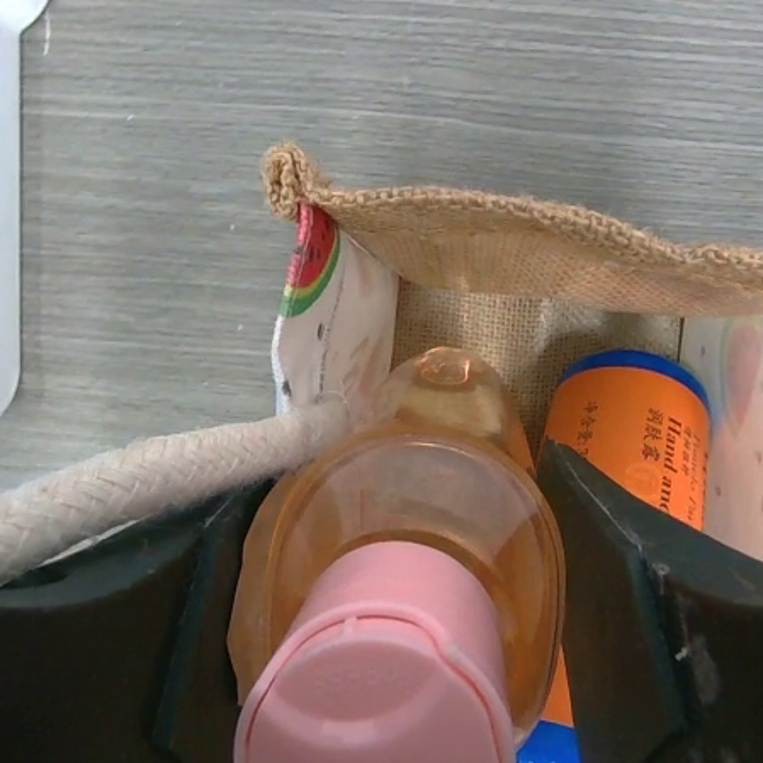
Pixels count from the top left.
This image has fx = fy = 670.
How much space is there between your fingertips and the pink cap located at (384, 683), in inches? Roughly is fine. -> 3in in a straight line.
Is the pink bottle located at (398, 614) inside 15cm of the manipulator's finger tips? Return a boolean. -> True
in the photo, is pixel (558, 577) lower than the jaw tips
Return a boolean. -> True.
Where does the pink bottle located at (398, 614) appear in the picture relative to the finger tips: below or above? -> In the picture, the pink bottle located at (398, 614) is below the finger tips.
